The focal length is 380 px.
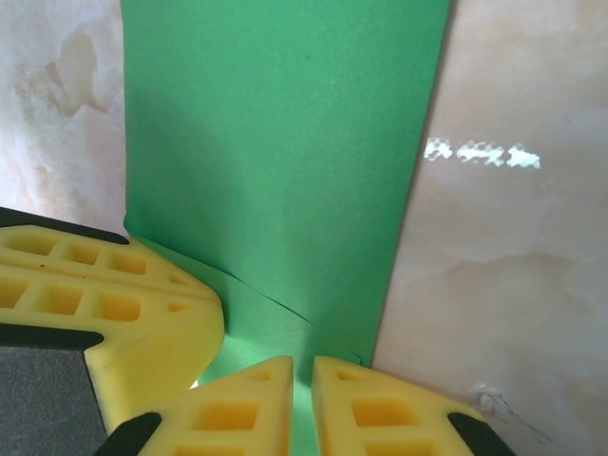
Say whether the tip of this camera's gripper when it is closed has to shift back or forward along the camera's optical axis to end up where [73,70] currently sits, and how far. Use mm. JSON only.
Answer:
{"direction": "forward", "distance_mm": 38}

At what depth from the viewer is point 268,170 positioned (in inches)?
3.43

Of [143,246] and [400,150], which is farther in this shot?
[143,246]

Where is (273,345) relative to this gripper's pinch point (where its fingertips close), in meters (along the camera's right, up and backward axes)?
(-0.009, 0.005, -0.006)

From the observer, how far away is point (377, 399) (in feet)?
0.23

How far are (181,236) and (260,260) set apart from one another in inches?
1.25

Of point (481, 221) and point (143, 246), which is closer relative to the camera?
point (481, 221)

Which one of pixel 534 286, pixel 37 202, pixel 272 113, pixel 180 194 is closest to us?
pixel 534 286

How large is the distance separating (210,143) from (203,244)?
2.9cm

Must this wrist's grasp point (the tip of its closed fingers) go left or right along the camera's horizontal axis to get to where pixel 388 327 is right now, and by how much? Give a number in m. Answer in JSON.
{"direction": "right", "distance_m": 0.017}

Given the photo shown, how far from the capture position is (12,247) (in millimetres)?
96

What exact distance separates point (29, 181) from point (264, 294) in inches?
5.96

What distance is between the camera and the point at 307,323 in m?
0.09

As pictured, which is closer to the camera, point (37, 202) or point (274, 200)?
point (274, 200)

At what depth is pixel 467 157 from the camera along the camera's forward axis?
61mm

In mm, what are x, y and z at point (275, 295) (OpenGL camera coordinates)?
(-7, -16, -95)

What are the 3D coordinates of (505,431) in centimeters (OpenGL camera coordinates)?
(3.7, -3.6, -6.7)

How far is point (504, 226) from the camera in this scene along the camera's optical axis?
0.06 metres

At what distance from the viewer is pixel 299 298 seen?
0.295ft

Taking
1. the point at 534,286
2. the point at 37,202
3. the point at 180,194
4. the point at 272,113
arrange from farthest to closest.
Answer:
the point at 37,202 > the point at 180,194 > the point at 272,113 > the point at 534,286

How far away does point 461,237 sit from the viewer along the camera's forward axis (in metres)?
0.07

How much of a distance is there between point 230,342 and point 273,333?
0.02 metres

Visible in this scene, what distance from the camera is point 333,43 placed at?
71 millimetres

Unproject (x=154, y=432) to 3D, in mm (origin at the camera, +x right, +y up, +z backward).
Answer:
(-24, -32, -58)

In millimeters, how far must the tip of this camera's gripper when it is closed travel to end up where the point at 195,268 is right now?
45
